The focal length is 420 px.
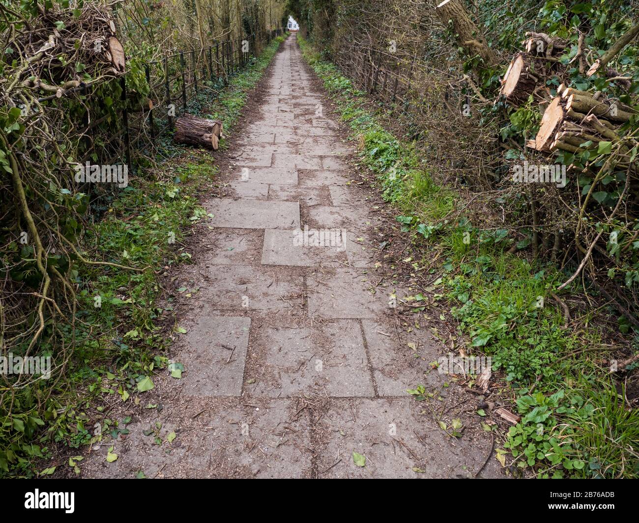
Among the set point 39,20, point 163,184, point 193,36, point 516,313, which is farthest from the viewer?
point 193,36

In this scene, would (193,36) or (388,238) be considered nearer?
(388,238)

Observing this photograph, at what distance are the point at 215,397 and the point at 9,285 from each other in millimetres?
1436

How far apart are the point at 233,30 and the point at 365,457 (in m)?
15.5

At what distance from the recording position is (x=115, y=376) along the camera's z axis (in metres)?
2.82

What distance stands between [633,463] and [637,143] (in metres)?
1.70

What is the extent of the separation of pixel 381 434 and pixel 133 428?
4.94 feet

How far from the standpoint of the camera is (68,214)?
9.52 feet

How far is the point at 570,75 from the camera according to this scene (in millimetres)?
2928

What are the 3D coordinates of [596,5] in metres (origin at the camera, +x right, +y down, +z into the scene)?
(2.02, -1.87, 3.06)

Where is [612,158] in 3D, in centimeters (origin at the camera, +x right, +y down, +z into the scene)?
(173, -61, 248)

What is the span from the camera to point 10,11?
307 cm

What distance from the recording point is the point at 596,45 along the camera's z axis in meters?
3.18

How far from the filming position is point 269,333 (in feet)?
11.1

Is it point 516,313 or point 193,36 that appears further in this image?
point 193,36

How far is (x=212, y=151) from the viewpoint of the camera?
7.11 meters

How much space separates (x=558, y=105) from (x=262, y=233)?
3.13 metres

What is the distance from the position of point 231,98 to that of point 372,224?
23.3 ft

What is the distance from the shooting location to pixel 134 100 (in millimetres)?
5387

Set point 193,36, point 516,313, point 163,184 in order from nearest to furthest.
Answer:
point 516,313 → point 163,184 → point 193,36

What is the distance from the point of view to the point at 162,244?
4227 mm
